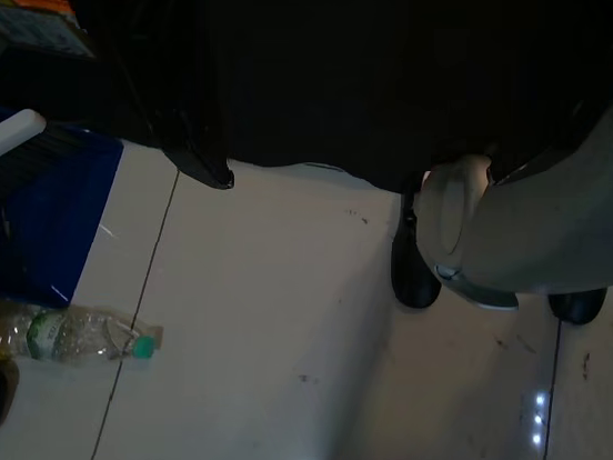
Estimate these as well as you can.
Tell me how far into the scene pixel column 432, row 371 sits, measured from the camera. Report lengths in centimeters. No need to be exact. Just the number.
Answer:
56
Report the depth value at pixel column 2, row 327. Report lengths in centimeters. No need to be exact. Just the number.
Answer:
60
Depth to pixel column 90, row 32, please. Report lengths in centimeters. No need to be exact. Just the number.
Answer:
7
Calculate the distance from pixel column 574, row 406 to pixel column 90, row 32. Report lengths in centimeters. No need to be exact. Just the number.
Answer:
65
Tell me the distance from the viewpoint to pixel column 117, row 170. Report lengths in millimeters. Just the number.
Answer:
675
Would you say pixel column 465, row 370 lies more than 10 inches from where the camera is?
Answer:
Yep.
